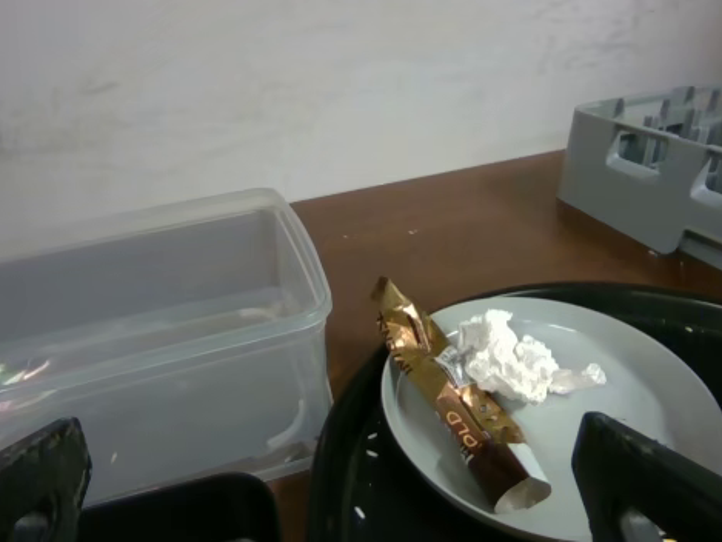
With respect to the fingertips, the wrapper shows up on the right side of the frame.
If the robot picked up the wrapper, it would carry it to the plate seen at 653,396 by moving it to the right in the frame.
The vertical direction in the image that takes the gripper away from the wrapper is up.
